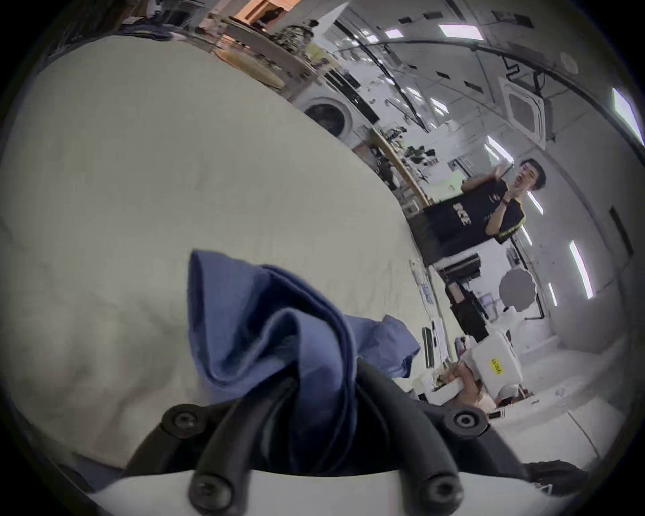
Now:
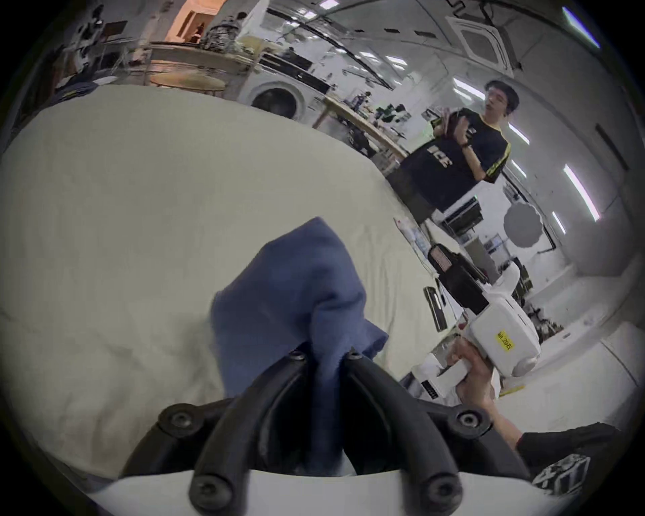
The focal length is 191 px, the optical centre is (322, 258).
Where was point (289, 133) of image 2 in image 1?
[339, 155]
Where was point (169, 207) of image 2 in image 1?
[243, 195]
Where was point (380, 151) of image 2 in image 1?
[401, 188]
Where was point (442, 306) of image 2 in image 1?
[433, 347]
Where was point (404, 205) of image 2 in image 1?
[418, 249]
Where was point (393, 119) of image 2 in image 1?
[421, 161]
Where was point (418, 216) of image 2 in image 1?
[426, 261]
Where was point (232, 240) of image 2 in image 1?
[295, 246]
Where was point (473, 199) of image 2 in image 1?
[475, 254]
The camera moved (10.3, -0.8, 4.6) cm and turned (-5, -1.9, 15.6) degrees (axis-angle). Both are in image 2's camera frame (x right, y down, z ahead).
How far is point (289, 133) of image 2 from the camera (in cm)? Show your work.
In image 1: (339, 155)
Lens distortion: too large to triangulate
Depth ≈ 69.1 cm
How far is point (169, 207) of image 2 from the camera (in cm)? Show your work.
In image 1: (243, 195)
Lens distortion: too large to triangulate
Depth ≈ 24.3 cm
